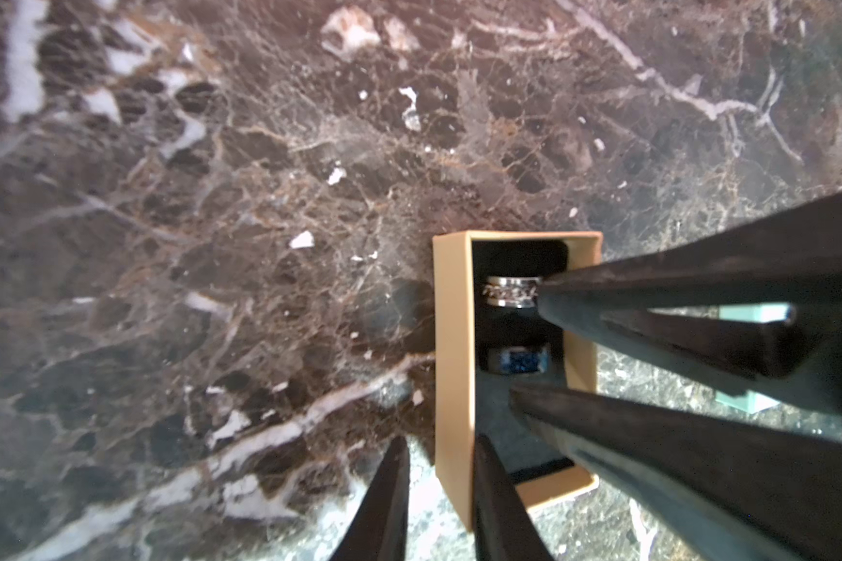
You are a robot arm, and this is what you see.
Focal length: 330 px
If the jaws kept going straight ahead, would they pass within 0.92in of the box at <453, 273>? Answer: no
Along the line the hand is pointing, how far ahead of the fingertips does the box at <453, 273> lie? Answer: In the gripper's forward direction, the gap from the tips to the box at <453, 273> measures 0.9in.
